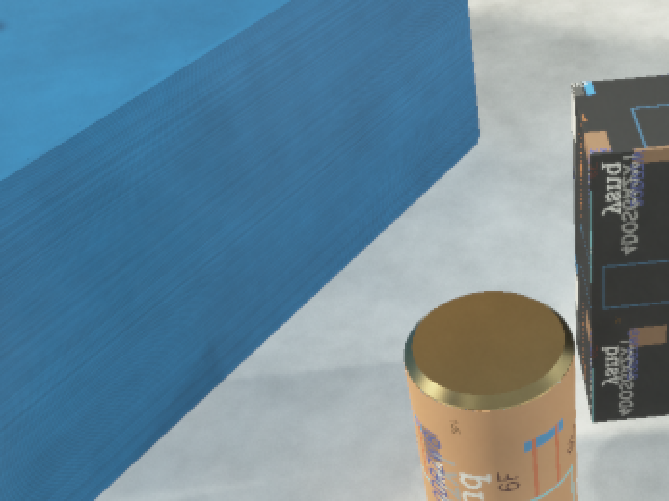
The can at 496,422 lies at roughly 0.420 metres from the camera.
Taking depth into account, the spot at pixel 159,446 and the can at 496,422 are 0.229 metres apart.
The depth of the spot at pixel 159,446 is 0.581 metres.
Of the two, the spot at pixel 587,380 and the spot at pixel 658,27, the farther is the spot at pixel 658,27.
Weighing the spot at pixel 259,303 against the spot at pixel 635,197 for camera distance, the nearer is the spot at pixel 635,197.
The depth of the spot at pixel 344,147 exceeds that of the spot at pixel 112,203 by 0.131 metres.
The distance separating the spot at pixel 344,147 and the spot at pixel 112,203 is roughly 0.175 metres.
The actual distance between the spot at pixel 259,303 and the spot at pixel 658,27 is close to 0.471 metres.
